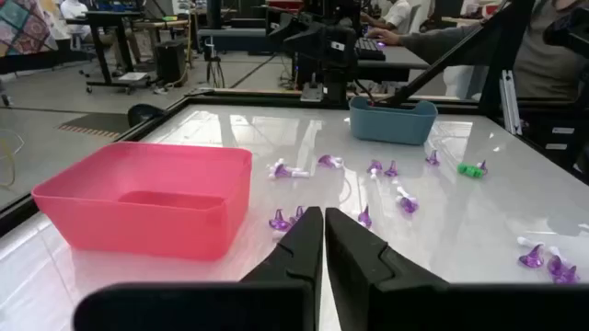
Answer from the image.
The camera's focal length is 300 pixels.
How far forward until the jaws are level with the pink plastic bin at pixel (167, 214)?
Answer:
The pink plastic bin at pixel (167, 214) is 12.8 centimetres ahead.
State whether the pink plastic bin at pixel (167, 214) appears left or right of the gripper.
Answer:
Left, as far as I can tell.
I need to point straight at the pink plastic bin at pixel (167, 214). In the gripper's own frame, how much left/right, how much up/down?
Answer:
Aligning the claw with the pink plastic bin at pixel (167, 214) in the gripper's frame takes 12.2 centimetres to the left and 6.8 centimetres down.
